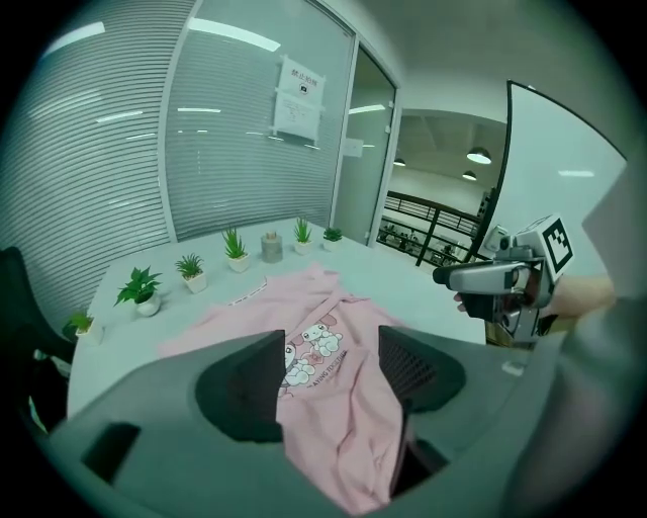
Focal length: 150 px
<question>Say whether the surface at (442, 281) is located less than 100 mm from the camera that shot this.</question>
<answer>nope</answer>
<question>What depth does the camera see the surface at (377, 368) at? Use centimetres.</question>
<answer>20.5</answer>
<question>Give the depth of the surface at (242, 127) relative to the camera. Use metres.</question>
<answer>0.547</answer>
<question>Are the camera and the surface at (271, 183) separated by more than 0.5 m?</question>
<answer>yep</answer>
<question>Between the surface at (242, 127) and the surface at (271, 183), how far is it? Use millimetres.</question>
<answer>337</answer>
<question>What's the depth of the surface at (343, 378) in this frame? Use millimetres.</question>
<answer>192</answer>
